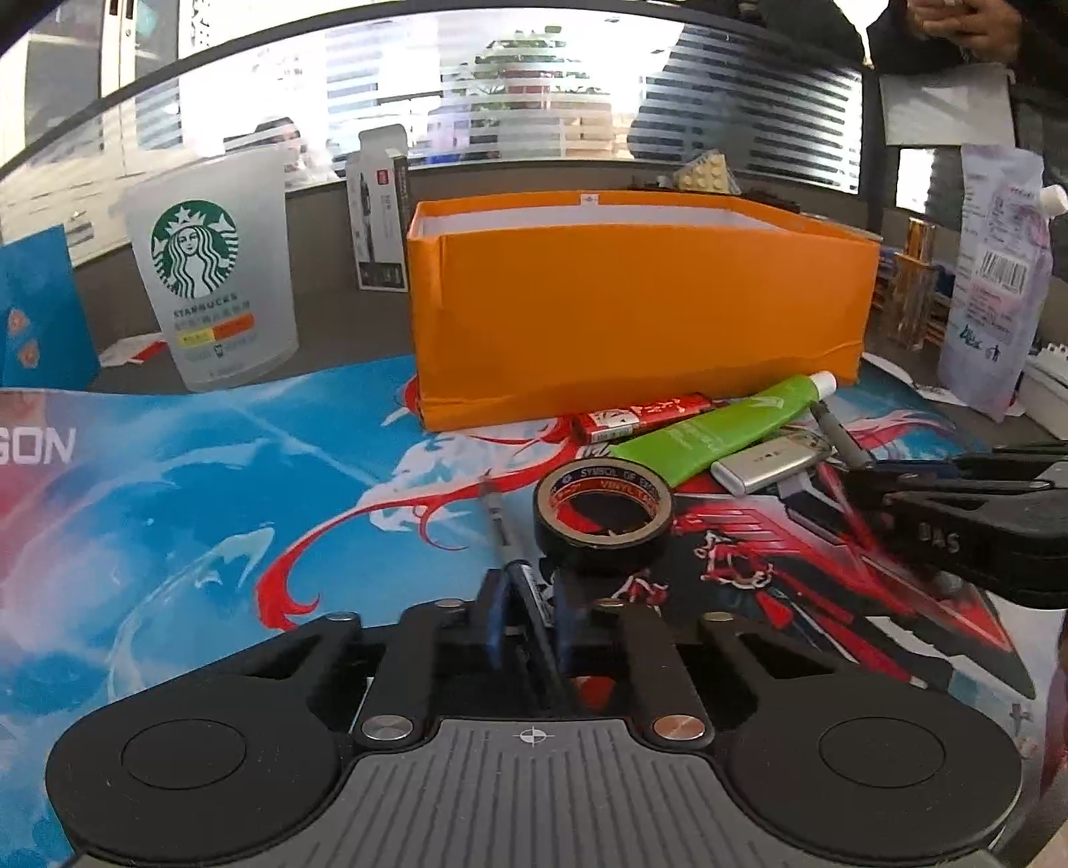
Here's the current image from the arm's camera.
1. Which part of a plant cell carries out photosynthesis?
The chloroplast
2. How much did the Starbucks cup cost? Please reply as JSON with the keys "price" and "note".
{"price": null, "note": "The photo doesn't show what the cup cost, so I can't tell."}
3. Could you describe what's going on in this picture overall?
A dark gripper reaches in from the bottom of the view, with a pen between its jaws. Ahead of it are a roll of tape, a green tube, a few other small items and an open orange box, with a Starbucks cup off to the left. Behind them are a glass partition and window blinds, and part of a person shows at the top right.
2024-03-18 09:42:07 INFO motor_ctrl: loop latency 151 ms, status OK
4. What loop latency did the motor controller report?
151 ms
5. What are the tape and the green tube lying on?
A colourful printed desk mat
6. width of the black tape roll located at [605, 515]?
About 2.0 inches
